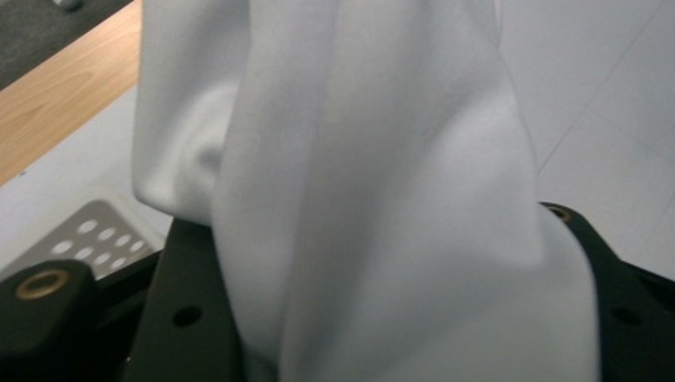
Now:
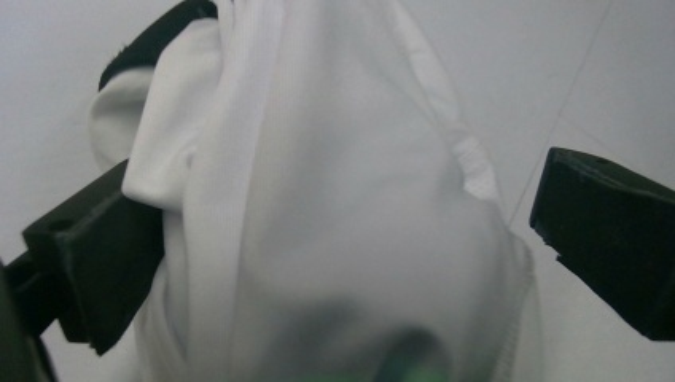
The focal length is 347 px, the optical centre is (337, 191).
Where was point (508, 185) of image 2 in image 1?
[548, 140]
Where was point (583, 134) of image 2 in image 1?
[603, 116]
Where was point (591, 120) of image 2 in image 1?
[610, 108]
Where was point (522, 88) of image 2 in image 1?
[564, 88]
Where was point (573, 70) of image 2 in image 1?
[602, 78]
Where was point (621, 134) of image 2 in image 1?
[631, 117]
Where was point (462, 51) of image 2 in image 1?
[526, 66]
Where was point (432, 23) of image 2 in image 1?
[508, 49]
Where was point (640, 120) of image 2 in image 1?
[648, 109]
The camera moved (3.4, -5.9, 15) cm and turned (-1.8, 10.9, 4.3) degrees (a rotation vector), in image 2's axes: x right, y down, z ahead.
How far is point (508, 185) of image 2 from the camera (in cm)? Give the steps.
Match in image 1: (548, 140)
Lens distortion: small
Without the rotation = (548, 140) rotated by (1.8, -10.9, -4.3) degrees = (463, 122)
Shift in y = 122 - 185 = -63 px
Pixels from centre = 122 - 191 = -69 px
Depth = (focal length × move down - pixels from centre × move ahead) / shift = (347 × (-5.9) - (-69) × 15) / (-63) = (-2047.3 - (-1035)) / (-63) = -1012.3 / (-63) = 16.1 cm
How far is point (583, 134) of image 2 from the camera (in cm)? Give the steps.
Match in image 1: (603, 116)
Lens distortion: small
Without the rotation = (603, 116) rotated by (1.8, -10.9, -4.3) degrees = (506, 98)
Shift in x = 506 - 583 = -77 px
Pixels from centre = 506 - 337 = 169 px
Depth = (focal length × move right - pixels from centre × move ahead) / shift = (347 × 3.4 - 169 × 15) / (-77) = (1179.8 - 2535) / (-77) = -1355.2 / (-77) = 17.6 cm
